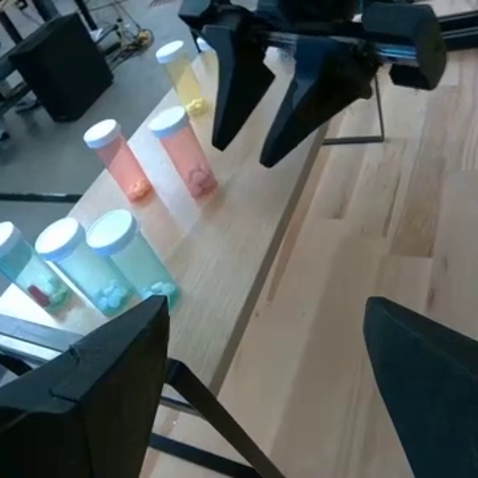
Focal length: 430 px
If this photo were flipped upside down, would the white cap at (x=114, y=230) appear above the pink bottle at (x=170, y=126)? Yes
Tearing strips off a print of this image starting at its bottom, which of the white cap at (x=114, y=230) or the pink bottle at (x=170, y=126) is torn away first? The white cap
